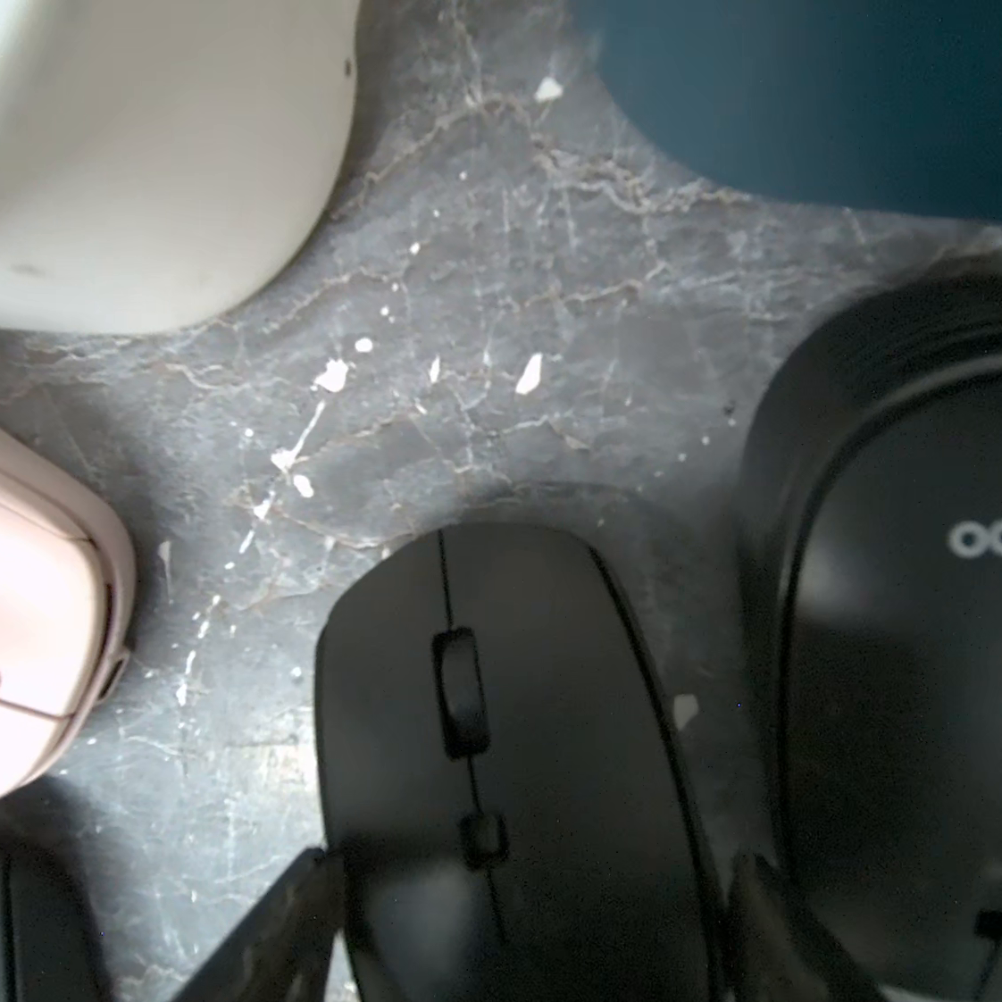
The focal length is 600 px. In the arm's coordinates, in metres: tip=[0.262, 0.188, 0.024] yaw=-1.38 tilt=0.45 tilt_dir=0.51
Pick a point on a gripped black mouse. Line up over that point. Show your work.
Gripped black mouse: pixel (501, 743)
Where the gripper would land: (542, 878)
Gap right in the image ≈ -0.005 m
Gap up in the image ≈ 0.023 m
Image right, in the arm's axes = (cos(yaw), sin(yaw)) = (cos(-1.38), sin(-1.38)) = (0.190, -0.982)
Image up, in the arm's axes = (-sin(yaw), cos(yaw)) = (0.982, 0.190)
Move = gap right · image right + gap up · image up = -0.005 · (0.190, -0.982) + 0.023 · (0.982, 0.190) = (0.022, 0.009) m
Goal = tip + move = (0.262, 0.188) + (0.022, 0.009) = (0.284, 0.197) m
Distance to move = √(0.022² + 0.009²) = 0.024 m
Lined up before moving (within 0.02 m)? 0.024 ≥ 0.02, so no
